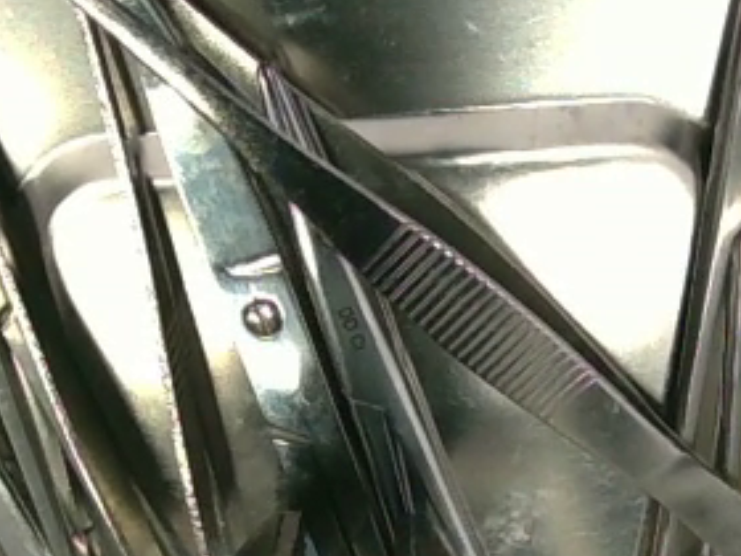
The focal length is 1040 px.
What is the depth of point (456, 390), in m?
0.141
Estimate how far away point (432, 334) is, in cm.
13.0
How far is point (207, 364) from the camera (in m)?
0.139
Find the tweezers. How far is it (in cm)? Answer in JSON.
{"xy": [427, 260], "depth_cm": 12.4}
